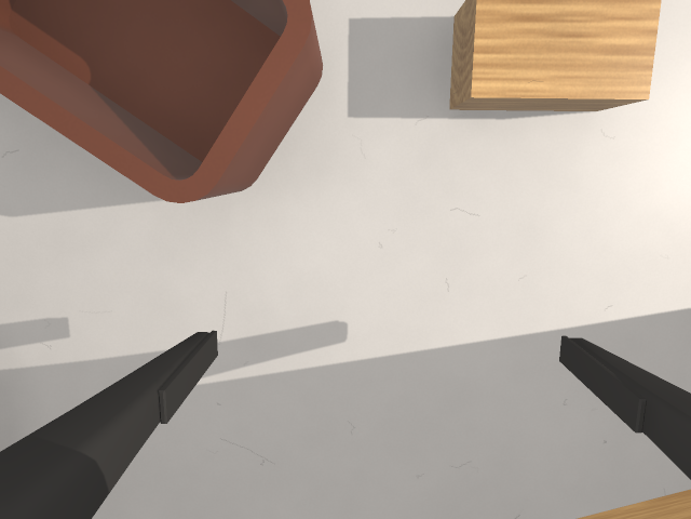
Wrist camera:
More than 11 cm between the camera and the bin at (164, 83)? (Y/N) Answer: Y
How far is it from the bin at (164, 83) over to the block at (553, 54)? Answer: 13.4 cm
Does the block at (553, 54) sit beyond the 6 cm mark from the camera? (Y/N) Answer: Y
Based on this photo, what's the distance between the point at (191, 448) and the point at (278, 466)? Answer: 3.8 cm
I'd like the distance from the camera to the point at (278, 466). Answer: 20.7 cm
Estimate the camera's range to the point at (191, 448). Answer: 20.5 cm
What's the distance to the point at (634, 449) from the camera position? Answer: 20.5 cm
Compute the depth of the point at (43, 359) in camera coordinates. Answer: 19.8 cm
